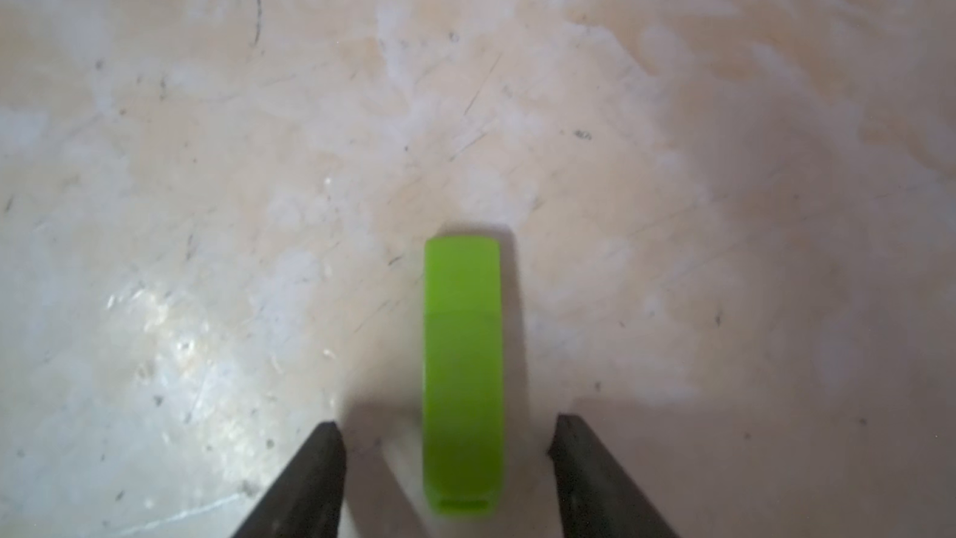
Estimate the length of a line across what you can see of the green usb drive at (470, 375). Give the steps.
Actual size ≈ 1.8 cm
Edges: (424, 375), (502, 375)
Size in the image = 502 − 424 = 78 px
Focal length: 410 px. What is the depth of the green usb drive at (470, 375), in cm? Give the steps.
Depth = focal length × actual size / size in the image = 410 × 1.8 / 78 = 9.5 cm
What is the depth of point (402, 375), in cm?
10.1
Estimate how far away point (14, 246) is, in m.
0.106
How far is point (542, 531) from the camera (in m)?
0.097
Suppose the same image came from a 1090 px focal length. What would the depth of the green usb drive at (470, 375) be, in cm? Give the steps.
Depth = focal length × actual size / size in the image = 1090 × 1.8 / 78 = 25.2 cm
